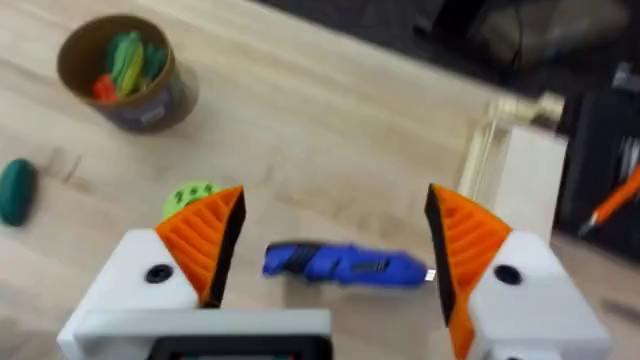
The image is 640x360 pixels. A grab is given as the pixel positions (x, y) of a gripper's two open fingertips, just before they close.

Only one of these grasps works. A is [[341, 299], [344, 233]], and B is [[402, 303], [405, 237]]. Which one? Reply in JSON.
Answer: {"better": "A", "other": "off_balance"}

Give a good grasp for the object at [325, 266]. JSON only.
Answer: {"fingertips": [[343, 294], [344, 238]]}

